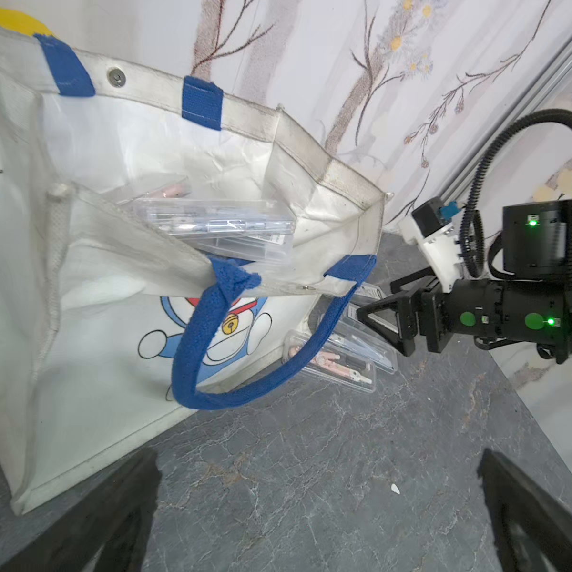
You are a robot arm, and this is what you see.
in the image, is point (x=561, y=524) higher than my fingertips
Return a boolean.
False
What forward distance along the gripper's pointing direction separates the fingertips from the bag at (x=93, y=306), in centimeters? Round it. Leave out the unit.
8
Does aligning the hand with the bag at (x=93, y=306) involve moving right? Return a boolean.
False
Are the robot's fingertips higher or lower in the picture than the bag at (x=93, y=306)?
Lower
